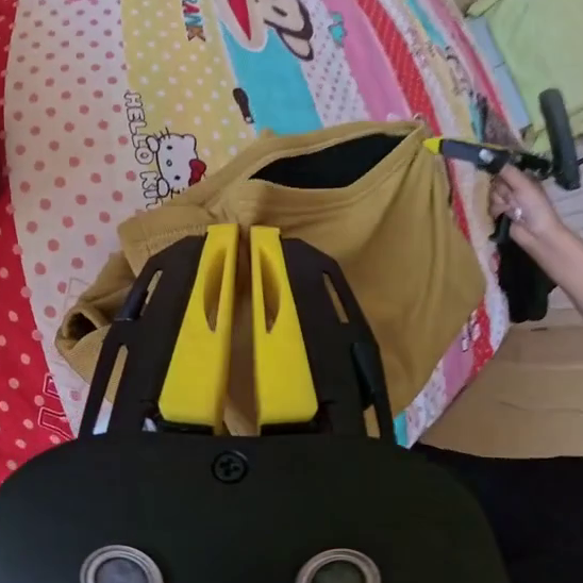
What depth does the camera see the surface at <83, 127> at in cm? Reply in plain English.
Depth: 17.9 cm.

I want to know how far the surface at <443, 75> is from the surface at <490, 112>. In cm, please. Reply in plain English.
I get 26.8 cm.

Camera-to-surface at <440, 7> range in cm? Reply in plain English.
70.9 cm from the camera.

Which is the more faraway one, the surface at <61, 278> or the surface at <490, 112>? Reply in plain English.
That would be the surface at <490, 112>.

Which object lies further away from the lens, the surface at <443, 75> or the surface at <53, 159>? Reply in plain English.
Looks like the surface at <443, 75>.

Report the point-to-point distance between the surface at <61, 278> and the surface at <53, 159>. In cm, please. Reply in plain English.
9.5 cm or so.

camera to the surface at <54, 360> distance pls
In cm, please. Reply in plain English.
It's 17.2 cm away.

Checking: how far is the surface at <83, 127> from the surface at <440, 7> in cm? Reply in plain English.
I get 127.3 cm.

